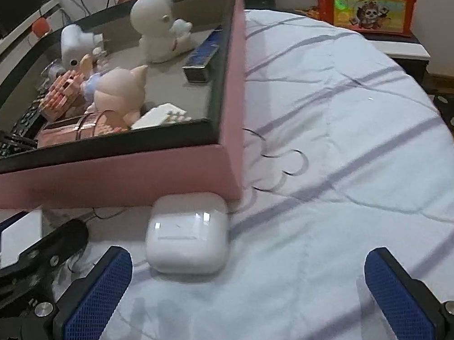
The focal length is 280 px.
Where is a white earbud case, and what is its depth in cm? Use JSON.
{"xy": [187, 233], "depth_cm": 12.8}
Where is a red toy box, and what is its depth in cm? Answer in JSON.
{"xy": [368, 5], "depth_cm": 71.5}
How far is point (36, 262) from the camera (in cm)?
10.6
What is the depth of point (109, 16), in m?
0.27
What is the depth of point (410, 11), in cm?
69.2
